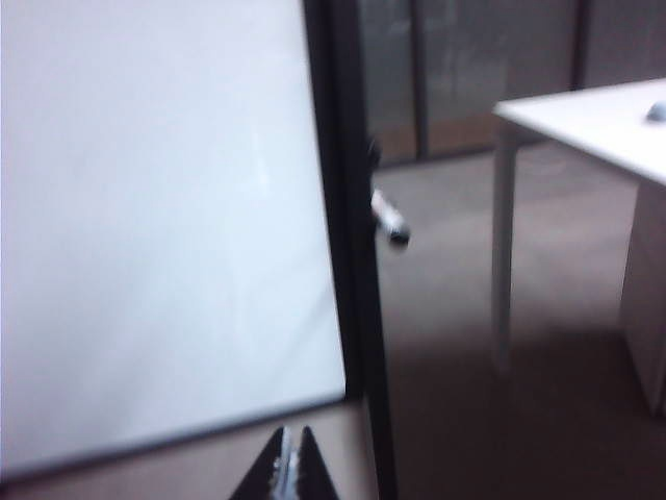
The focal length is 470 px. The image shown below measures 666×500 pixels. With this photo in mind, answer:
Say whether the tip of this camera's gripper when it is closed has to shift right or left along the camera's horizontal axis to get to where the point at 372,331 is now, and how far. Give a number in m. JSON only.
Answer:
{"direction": "right", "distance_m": 0.039}

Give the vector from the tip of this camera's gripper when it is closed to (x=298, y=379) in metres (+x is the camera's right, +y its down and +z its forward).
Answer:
(-0.030, 0.087, 0.355)

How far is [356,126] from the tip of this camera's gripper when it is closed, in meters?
0.280

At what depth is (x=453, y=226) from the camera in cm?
234.8

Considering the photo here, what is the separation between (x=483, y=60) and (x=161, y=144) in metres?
2.839

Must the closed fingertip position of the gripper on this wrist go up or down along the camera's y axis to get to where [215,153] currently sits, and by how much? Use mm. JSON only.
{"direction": "up", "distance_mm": 108}

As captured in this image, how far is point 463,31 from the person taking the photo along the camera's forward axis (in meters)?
2.699

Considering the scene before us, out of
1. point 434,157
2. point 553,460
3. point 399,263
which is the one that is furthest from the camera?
point 434,157

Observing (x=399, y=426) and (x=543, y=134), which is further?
(x=399, y=426)

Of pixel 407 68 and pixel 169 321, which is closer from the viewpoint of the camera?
pixel 169 321

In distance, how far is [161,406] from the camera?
428 mm

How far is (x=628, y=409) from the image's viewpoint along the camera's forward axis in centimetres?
126.8

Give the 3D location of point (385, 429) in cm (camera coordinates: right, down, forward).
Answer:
(4.7, 18.1, 47.5)

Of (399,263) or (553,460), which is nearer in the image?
(553,460)

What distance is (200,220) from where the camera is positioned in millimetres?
369

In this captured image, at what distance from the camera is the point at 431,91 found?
2.837 metres

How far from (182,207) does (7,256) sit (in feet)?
0.426

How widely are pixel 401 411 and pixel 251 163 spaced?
1.171 metres

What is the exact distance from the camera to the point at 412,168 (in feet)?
10.289

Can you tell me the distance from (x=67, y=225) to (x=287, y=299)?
179mm

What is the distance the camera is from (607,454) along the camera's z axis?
3.803ft

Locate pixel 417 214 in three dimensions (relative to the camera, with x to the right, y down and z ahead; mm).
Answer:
(418, -183, 2507)

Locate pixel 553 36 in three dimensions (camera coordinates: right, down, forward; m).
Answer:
(1.252, -1.237, 2.782)

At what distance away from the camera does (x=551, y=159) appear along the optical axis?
10.169 ft

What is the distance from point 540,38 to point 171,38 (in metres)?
2.983

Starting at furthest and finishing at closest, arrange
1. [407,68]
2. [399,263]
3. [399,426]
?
[407,68] > [399,263] > [399,426]

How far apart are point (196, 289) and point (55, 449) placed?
7.84 inches
